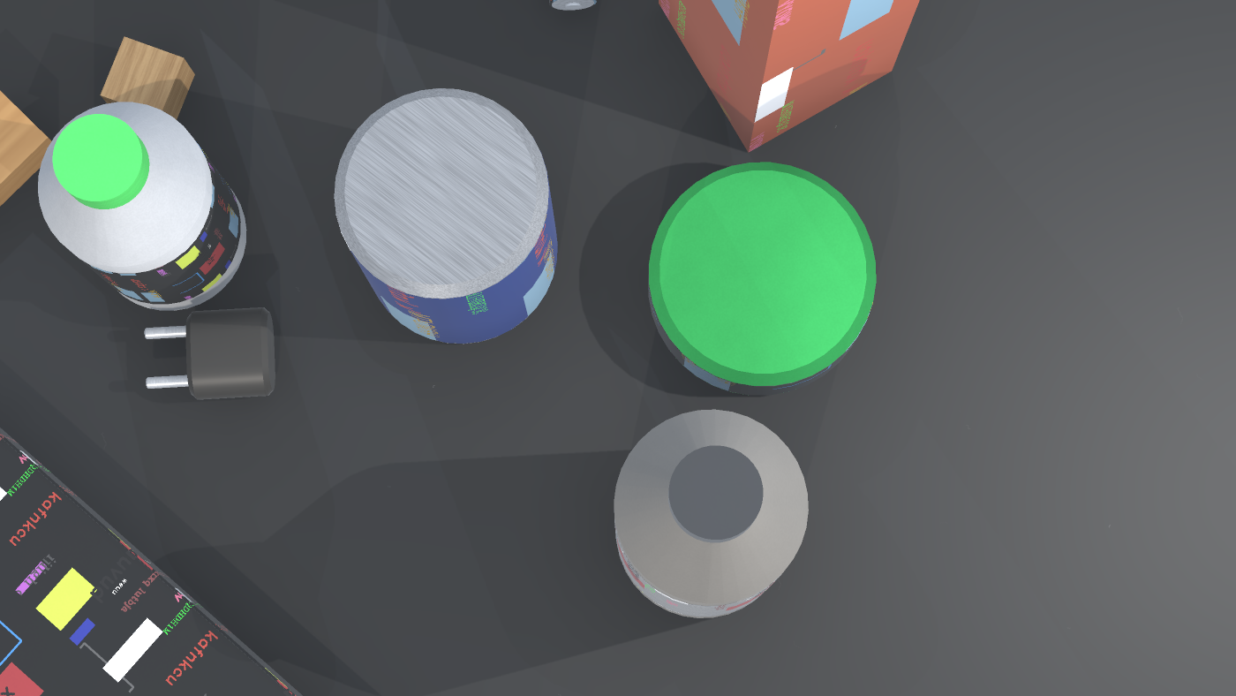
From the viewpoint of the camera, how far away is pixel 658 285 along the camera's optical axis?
929mm

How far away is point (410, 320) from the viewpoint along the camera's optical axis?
92.5 cm

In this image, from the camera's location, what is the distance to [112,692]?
36.19 inches

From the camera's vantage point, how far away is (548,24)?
979 millimetres

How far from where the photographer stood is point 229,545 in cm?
94.9

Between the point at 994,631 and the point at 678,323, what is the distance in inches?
6.59

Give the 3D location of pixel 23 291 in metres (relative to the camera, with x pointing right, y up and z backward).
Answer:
(-0.229, 0.022, -0.965)

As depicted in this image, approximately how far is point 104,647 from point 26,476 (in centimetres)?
7.1

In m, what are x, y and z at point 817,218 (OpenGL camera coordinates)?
(0.075, 0.048, -0.931)

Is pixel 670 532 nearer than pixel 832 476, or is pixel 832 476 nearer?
pixel 670 532

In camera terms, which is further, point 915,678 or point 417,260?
point 915,678

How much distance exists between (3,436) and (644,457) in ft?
0.851

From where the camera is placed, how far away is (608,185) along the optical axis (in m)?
0.970

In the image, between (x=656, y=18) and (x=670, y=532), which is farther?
(x=656, y=18)

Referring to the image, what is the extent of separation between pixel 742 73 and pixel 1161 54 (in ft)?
0.620

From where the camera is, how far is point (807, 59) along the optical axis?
870 mm

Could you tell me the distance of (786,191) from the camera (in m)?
0.933

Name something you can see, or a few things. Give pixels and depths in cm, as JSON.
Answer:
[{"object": "bottle", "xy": [709, 512], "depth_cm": 79.0}]
